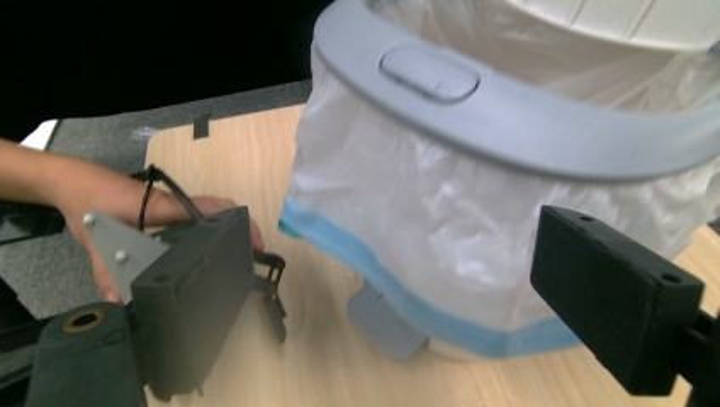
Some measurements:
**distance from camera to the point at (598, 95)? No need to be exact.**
I'd estimate 25 centimetres.

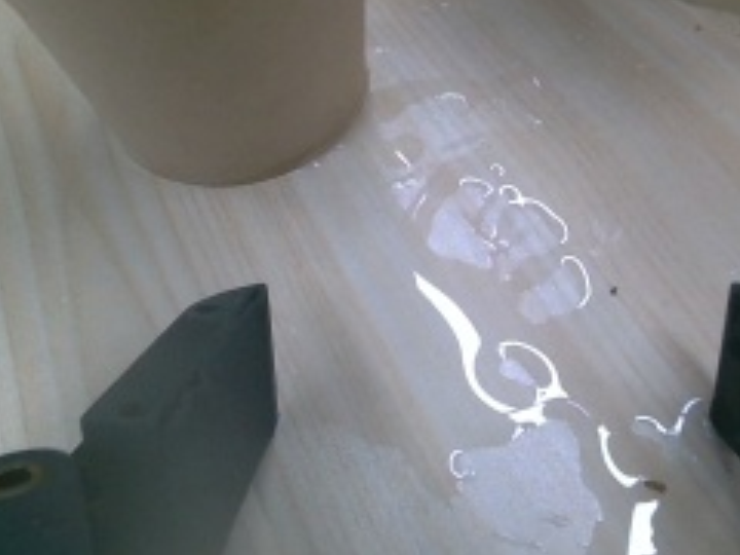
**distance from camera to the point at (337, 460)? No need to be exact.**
I'd estimate 10 centimetres.

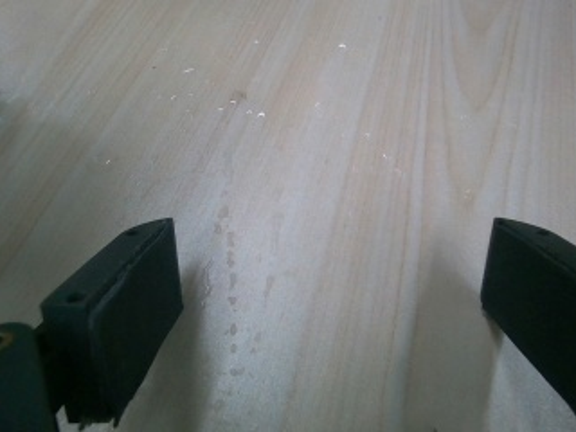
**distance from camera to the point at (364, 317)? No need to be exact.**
I'd estimate 10 centimetres.

